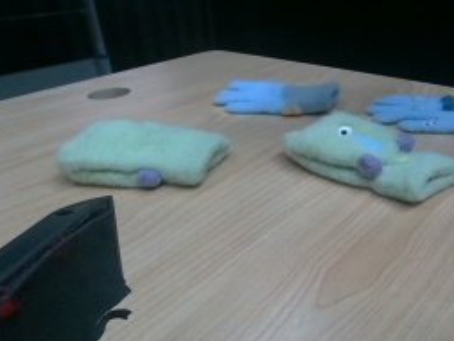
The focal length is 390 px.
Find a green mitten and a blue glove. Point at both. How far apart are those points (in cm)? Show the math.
Green mitten: at (124, 153), depth ≈ 27.0 cm
Blue glove: at (250, 96), depth ≈ 41.2 cm
Difference in the image plane ≈ 11.0 cm
Depth difference = 41.2 − 27.0 = 14.2 cm
Total distance = √(difference in the image plane² + depth difference²) = √(11.0² + 14.2²) = 18.0 cm
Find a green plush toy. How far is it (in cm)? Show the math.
Location: (357, 151)
Edge pixels: (294, 131), (452, 184)
Size in the image = √((452 − 294)² + (184 − 131)²) = 167 px
True size ≈ 11.5 cm
Depth = focal length × true size ÷ size in the image = 390 × 11.5 ÷ 167 = 26.9 cm
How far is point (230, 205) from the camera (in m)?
0.248
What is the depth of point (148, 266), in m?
0.200
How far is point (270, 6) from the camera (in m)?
1.004
